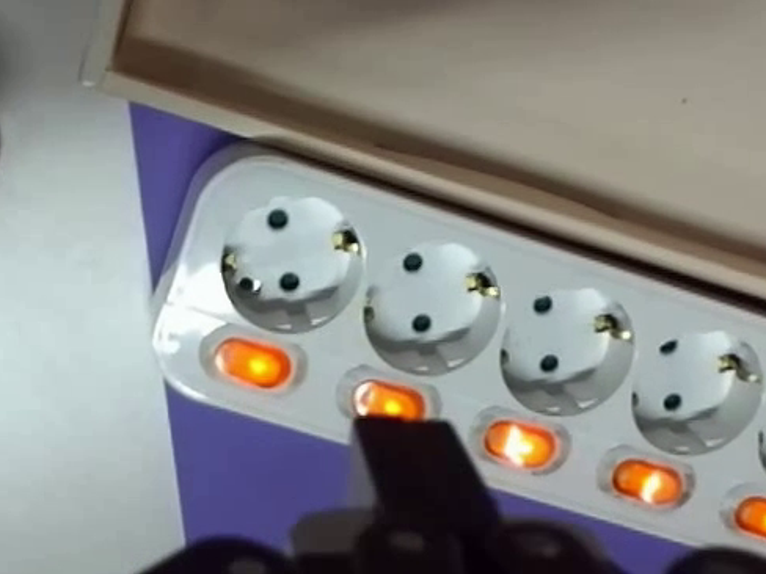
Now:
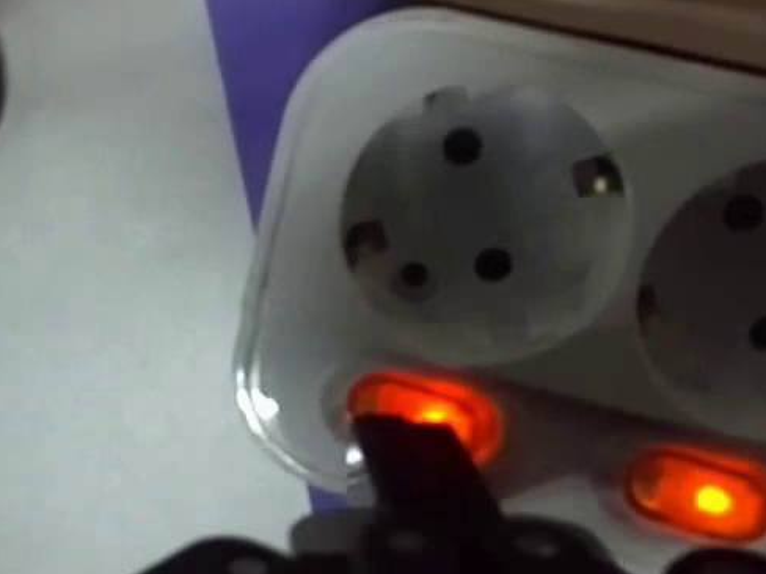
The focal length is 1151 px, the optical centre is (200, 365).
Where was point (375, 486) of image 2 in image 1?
on the gripper
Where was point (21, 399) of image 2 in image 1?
out of view
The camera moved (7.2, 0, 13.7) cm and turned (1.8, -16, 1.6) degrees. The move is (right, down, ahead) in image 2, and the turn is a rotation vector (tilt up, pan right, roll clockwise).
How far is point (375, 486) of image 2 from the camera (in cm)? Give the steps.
Same point in image 1: it moves with the camera, so can't triangulate
Depth ~ 14.8 cm
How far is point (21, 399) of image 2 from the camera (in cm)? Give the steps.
Same point in image 1: out of view, so can't triangulate
Depth ~ 23.0 cm
